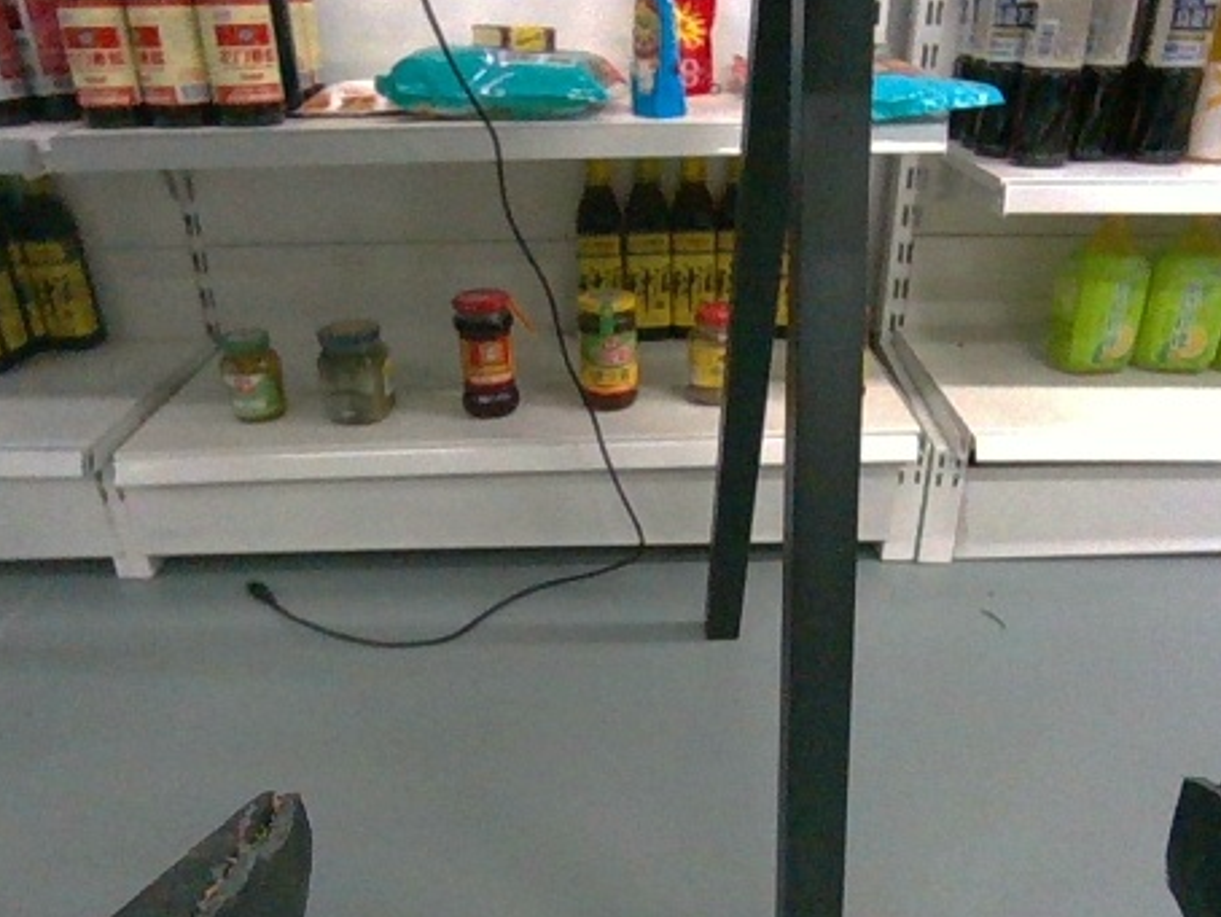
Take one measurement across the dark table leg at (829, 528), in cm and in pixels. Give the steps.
Physical size ≈ 3.8 cm
Endpoints: (787, 527), (857, 529)
Size in pixels = √((857 − 787)² + (529 − 527)²) = 70 px
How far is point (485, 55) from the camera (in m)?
1.07
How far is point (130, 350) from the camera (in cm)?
144.2
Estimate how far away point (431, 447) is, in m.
1.18
